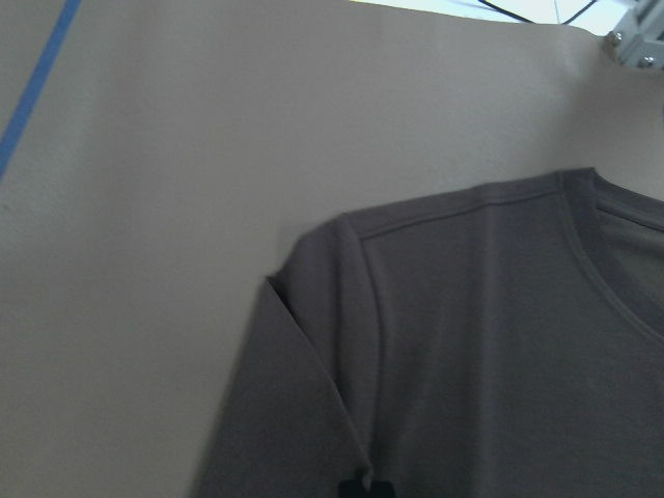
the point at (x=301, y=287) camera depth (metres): 0.249
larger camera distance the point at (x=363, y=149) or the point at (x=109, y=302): point at (x=363, y=149)
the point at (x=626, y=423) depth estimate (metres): 0.237
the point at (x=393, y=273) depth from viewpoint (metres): 0.257
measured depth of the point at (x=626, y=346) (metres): 0.253
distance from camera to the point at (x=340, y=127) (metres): 0.294
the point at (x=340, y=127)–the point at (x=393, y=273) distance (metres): 0.099
